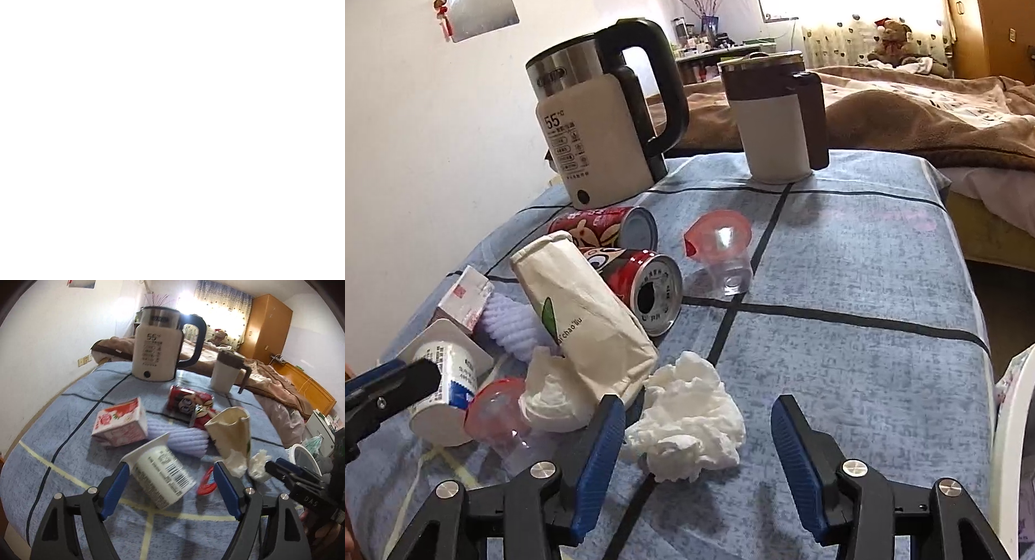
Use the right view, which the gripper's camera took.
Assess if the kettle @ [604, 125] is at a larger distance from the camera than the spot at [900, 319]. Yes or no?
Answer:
Yes.
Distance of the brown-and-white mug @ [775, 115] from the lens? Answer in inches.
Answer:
Approx. 11.5 inches.
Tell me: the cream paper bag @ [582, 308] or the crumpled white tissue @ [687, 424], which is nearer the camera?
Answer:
The crumpled white tissue.
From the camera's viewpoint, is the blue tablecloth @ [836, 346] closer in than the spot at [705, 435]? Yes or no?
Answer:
No.
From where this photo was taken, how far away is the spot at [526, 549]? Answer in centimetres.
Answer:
Approx. 4.4 centimetres.
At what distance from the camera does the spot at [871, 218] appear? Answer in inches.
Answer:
Approx. 9.8 inches.
